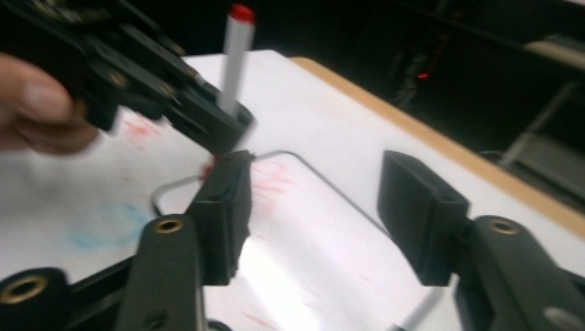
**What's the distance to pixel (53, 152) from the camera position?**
It's 193 millimetres away.

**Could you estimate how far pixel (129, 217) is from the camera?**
About 236 millimetres from the camera.

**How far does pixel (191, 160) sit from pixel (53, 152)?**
Just about 122 millimetres.

